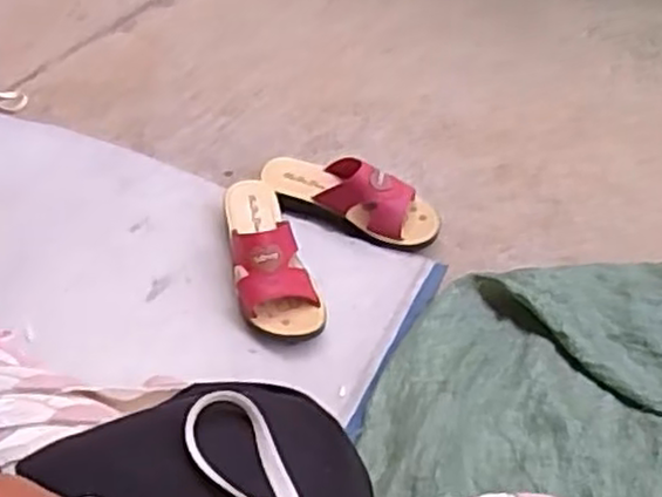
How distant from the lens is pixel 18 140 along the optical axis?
44.42 inches

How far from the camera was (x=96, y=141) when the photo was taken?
111.7 cm

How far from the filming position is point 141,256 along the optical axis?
1.00 m

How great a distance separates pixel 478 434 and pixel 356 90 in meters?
0.58

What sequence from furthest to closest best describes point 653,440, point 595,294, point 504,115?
point 504,115
point 595,294
point 653,440

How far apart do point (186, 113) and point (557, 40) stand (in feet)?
1.96

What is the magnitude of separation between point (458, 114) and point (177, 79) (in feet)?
1.36

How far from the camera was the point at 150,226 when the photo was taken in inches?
40.43

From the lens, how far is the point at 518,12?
1346 mm

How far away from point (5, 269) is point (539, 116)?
747 millimetres

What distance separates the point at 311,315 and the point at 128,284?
0.756 feet

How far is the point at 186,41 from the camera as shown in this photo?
1.26 metres

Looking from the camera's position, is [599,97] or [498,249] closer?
[498,249]

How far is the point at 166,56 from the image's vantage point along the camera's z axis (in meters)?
1.23

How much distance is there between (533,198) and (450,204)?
112mm

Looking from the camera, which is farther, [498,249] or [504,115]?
[504,115]

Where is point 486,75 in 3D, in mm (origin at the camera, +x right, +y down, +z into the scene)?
(239, -265, 1260)

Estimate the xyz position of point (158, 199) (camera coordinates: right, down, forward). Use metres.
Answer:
(-0.218, -0.062, 1.048)

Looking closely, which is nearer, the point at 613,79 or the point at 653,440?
the point at 653,440

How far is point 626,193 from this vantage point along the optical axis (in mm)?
1075

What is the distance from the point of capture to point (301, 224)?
1.02 metres

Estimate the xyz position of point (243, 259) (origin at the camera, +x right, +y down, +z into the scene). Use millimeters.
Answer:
(-97, 12, 912)

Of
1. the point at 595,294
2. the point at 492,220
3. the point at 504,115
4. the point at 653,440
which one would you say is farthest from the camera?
the point at 504,115
